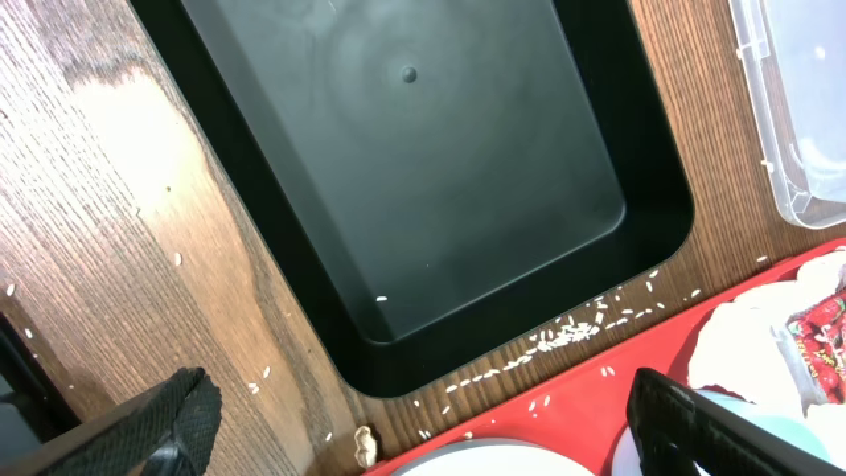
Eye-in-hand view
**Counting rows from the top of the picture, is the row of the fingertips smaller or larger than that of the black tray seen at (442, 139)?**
Larger.

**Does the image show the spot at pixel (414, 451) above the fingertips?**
No.

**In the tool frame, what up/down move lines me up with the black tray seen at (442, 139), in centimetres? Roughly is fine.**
2cm up.

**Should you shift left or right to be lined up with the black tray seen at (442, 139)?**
Right.

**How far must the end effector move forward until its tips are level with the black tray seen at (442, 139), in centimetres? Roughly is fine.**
Around 15cm.

